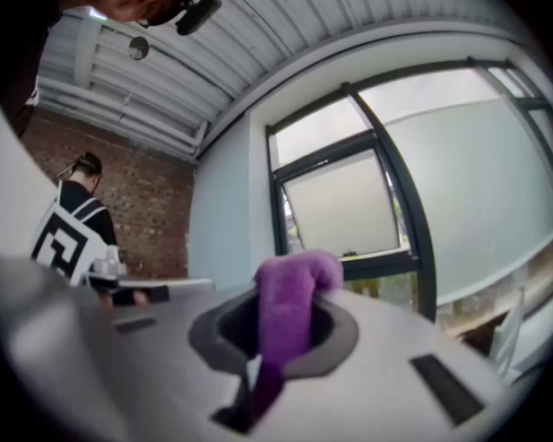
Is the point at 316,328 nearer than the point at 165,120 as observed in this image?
Yes

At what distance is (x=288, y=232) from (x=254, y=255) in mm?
368

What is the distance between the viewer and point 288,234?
105.1cm

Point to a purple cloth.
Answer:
(287, 303)

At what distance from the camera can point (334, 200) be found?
1001mm

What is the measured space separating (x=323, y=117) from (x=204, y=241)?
5.230 ft

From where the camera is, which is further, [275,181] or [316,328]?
[275,181]

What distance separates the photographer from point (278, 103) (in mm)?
1053

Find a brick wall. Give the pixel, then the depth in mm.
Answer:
(157, 221), 1171 mm

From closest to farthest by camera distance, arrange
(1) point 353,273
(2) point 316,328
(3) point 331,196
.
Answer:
(2) point 316,328, (1) point 353,273, (3) point 331,196

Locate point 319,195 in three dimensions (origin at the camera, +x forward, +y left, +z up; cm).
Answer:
(106.0, -35.0, 20.3)

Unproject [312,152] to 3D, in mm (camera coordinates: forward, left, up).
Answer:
(935, -272, 514)

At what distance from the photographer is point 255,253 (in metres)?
0.81

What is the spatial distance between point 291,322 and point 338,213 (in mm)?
1061

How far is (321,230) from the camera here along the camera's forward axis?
110.5cm

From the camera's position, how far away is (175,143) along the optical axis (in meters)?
1.22

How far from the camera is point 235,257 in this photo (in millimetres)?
860

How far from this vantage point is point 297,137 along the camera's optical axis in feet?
3.86

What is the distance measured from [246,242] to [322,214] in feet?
2.12
